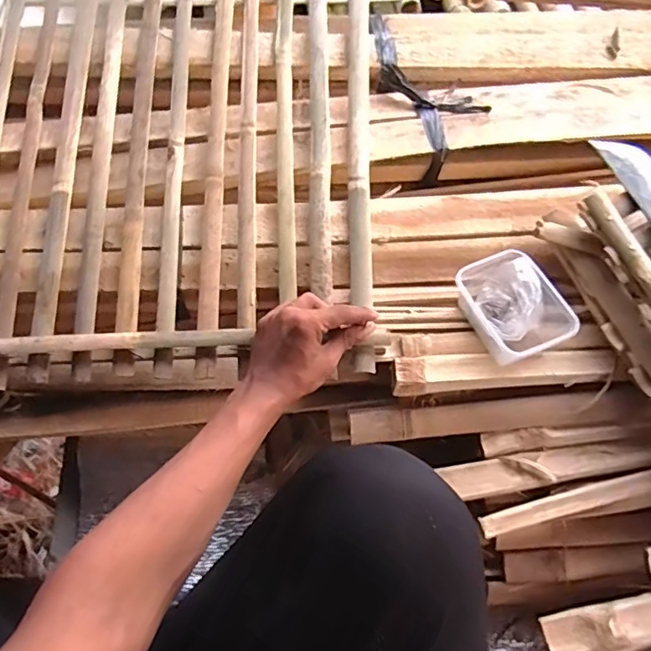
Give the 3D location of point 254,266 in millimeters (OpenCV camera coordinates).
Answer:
(-79, -64, 564)

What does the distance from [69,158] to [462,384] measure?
493mm

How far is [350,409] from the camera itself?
55.3 centimetres

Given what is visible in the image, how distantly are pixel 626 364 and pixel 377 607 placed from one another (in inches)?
15.39

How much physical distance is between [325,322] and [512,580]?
317 mm

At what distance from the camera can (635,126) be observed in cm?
64.3

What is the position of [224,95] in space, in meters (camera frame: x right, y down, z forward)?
(-0.122, -0.273, 0.613)

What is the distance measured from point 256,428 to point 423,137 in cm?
39.6

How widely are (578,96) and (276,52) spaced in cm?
37.6

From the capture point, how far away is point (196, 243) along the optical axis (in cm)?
58.2

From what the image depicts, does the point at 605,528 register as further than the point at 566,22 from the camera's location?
No

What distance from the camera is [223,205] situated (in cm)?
58.1

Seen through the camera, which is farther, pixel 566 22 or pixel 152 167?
pixel 566 22

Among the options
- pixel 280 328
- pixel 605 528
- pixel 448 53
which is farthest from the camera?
pixel 448 53

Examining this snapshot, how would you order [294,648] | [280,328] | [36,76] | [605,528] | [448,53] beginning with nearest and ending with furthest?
[294,648], [280,328], [605,528], [36,76], [448,53]

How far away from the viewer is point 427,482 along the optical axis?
1.002ft

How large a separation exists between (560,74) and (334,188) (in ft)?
1.098

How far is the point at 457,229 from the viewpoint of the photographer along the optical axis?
598mm

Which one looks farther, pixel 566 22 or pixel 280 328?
pixel 566 22

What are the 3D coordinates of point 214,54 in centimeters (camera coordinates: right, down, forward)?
(-13.6, -33.0, 62.7)

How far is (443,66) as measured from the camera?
67.1cm

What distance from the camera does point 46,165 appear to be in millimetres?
581

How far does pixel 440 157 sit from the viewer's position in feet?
2.083
